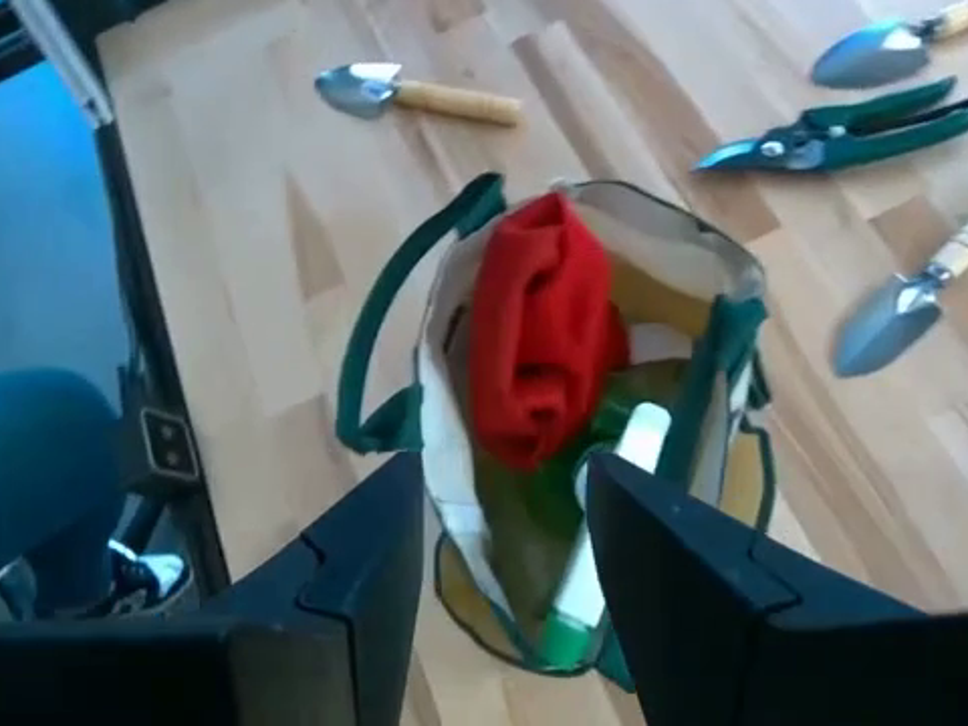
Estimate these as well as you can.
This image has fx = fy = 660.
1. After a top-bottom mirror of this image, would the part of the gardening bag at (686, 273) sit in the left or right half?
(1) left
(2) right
2
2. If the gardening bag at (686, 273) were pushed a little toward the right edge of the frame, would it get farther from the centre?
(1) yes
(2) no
1
